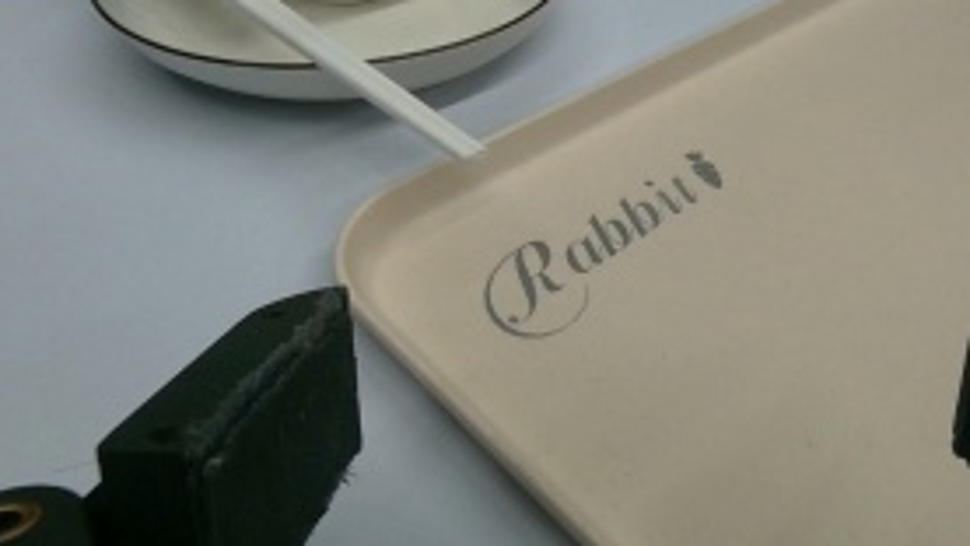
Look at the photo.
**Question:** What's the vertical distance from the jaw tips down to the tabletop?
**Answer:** 7.9 centimeters

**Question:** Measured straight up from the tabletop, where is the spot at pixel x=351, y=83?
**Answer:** 3.0 centimeters

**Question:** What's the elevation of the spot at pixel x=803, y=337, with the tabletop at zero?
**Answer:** 0.0 centimeters

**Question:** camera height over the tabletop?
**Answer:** 16.5 centimeters

